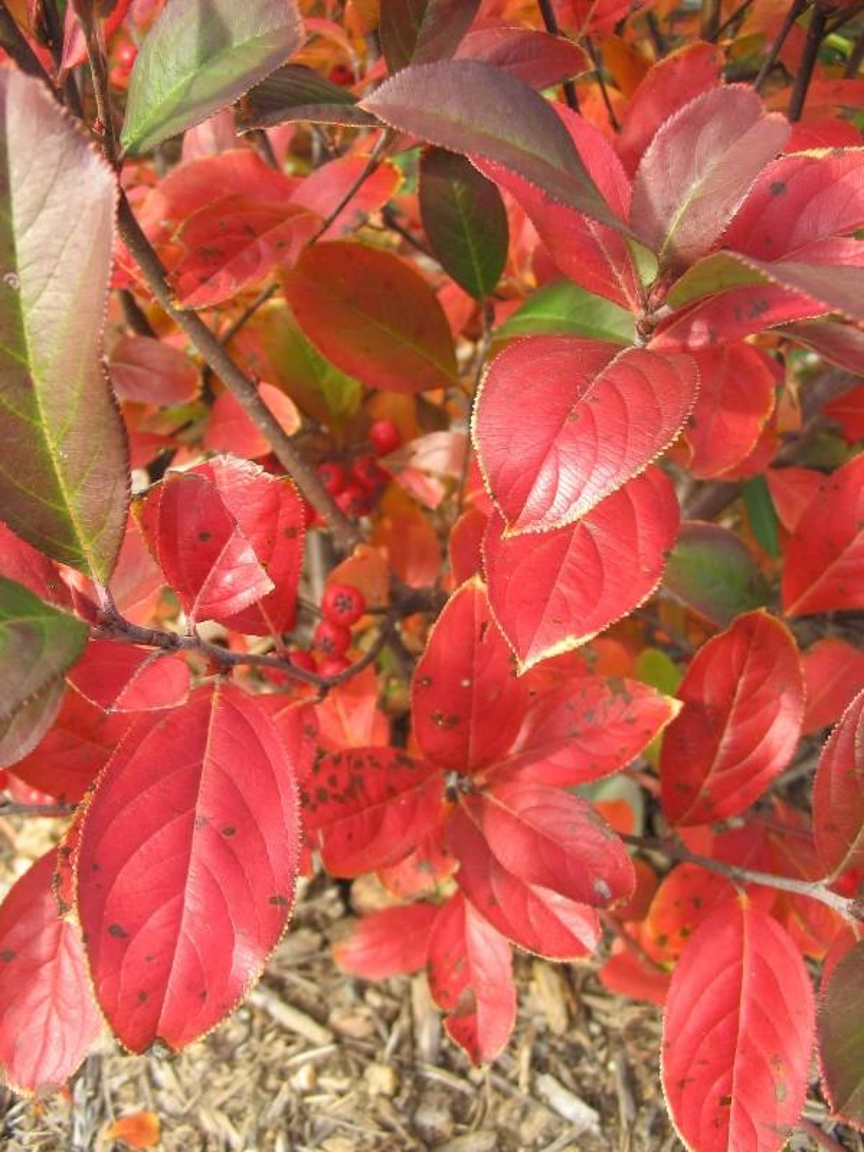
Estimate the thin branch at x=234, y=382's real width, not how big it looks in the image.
0.005m
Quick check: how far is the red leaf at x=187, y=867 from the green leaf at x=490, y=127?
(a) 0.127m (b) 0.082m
(a)
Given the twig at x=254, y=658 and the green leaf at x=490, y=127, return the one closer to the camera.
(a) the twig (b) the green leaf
(b)
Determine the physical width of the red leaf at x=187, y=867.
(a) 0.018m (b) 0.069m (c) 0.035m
(c)
